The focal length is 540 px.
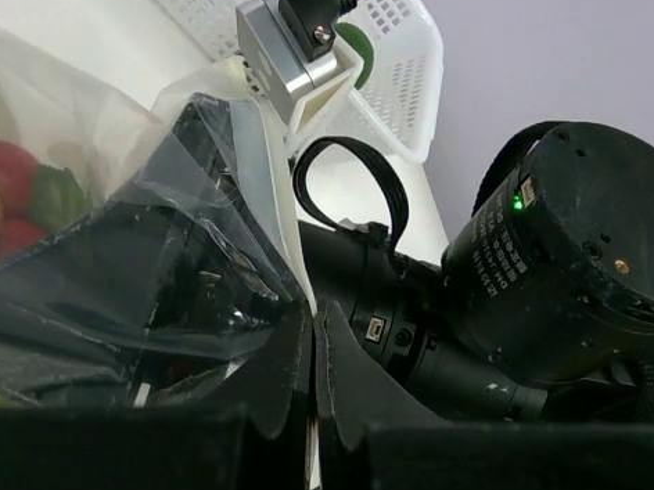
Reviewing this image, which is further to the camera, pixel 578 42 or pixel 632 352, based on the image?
pixel 578 42

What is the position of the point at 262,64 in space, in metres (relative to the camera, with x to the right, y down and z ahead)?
(-0.022, -0.062, 0.184)

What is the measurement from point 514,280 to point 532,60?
60.2 cm

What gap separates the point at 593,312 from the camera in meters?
0.131

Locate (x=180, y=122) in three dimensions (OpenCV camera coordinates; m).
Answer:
(-0.042, -0.035, 0.152)

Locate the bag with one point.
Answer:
[83, 260]

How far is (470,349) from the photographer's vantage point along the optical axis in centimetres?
17.2

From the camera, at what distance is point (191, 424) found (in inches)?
1.34

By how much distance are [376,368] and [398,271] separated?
0.091 meters

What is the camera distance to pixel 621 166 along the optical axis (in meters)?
0.141

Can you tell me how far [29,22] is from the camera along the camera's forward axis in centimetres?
33.7

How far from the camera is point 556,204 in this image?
130 millimetres

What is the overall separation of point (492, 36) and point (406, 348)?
622 mm

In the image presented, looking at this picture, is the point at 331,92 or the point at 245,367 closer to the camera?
the point at 245,367

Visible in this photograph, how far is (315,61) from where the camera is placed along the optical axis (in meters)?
0.180

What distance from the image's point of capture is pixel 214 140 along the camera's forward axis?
0.151 m

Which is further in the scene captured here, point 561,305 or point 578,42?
point 578,42

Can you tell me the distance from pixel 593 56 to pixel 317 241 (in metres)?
0.576
